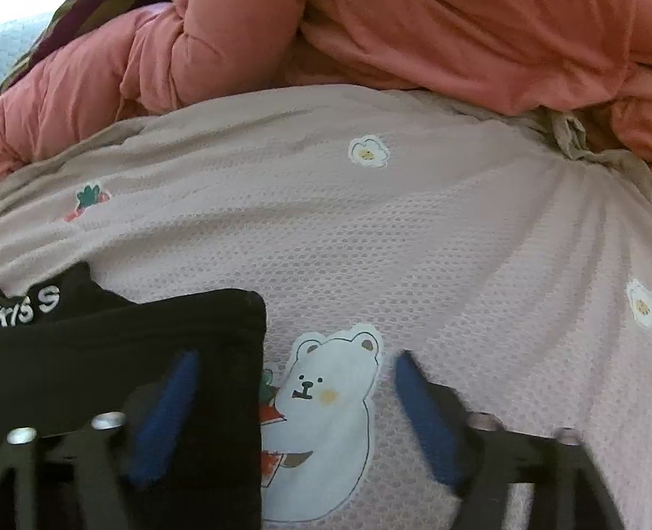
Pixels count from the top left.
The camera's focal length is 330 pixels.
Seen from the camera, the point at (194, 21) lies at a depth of 10.0 inches.
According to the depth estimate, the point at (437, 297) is 6.1 inches from the camera.
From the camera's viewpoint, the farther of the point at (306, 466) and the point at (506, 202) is the point at (506, 202).
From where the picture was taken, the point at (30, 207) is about 11.1 inches away.
